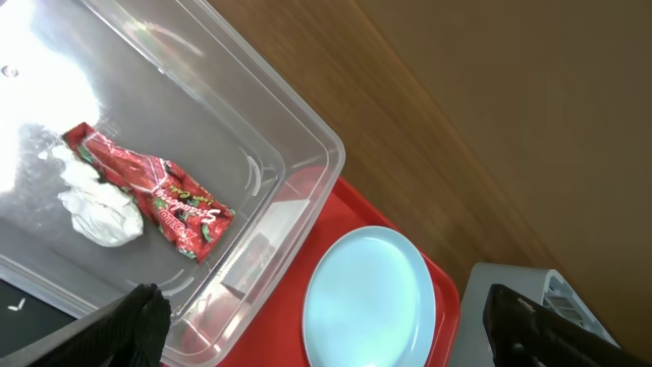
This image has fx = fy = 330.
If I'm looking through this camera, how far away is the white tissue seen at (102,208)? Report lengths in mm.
Roughly 225 millimetres.

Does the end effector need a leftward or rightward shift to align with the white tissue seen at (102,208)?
Left.

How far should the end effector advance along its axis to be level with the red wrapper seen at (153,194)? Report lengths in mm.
Roughly 160 millimetres.

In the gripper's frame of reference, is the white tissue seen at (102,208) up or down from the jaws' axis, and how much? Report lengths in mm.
Down by 41 millimetres.

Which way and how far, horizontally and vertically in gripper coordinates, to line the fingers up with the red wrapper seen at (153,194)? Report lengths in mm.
Left by 137 millimetres / down by 50 millimetres.

